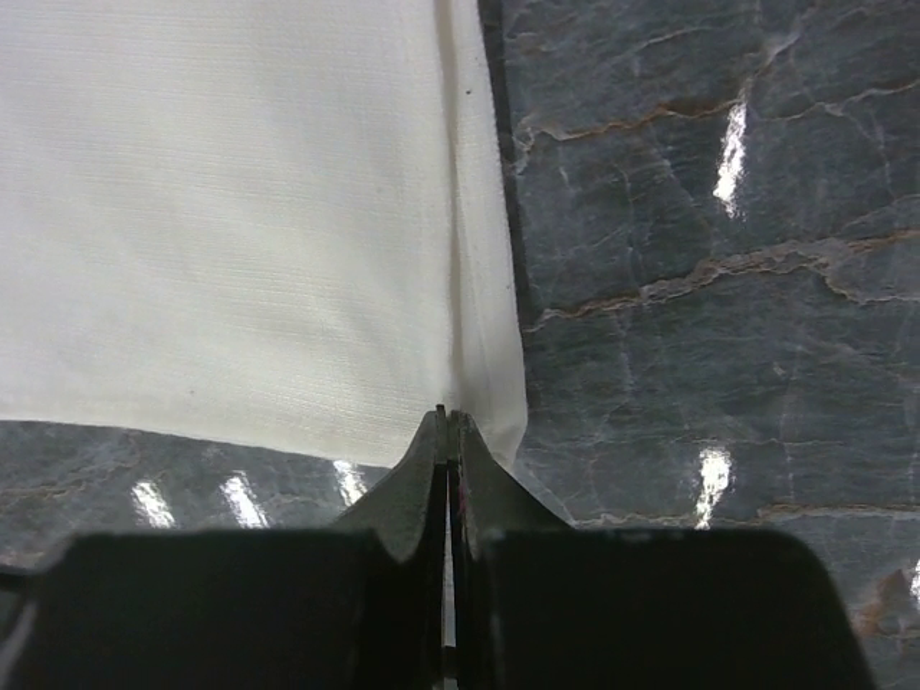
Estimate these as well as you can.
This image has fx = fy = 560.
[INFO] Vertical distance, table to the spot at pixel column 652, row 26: 0.0 cm
